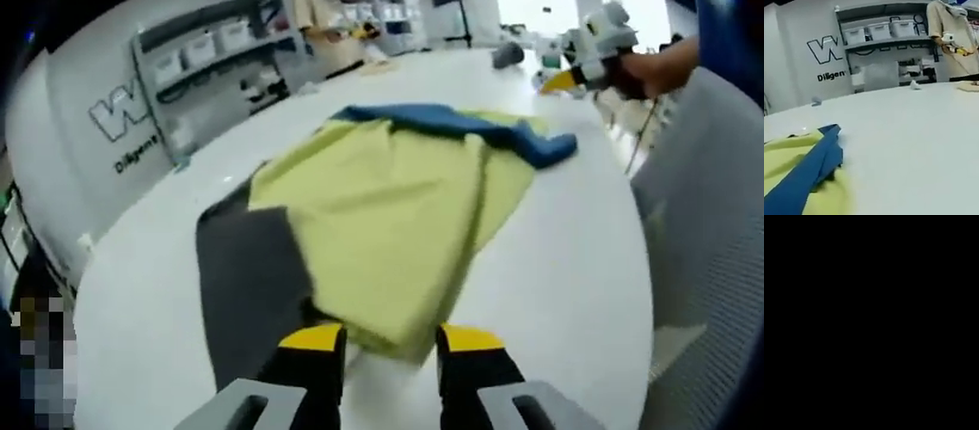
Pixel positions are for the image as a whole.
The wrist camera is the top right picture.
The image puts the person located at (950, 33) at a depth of 1.10 m.
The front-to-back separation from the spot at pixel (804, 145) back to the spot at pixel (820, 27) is 2.19 m.
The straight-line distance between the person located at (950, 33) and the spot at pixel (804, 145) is 1.26 m.
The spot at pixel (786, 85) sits 2.49 m from the camera.
